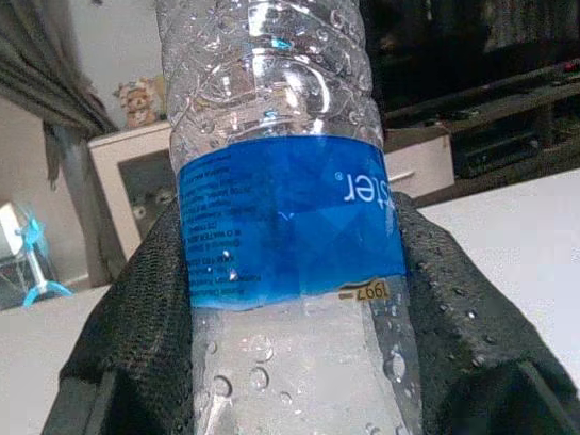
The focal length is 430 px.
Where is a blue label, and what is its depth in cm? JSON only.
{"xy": [288, 216], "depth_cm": 6.8}
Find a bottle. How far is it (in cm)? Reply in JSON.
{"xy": [255, 94], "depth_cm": 7.7}
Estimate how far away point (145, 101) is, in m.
1.335
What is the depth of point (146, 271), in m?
0.072
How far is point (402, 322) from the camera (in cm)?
7.1
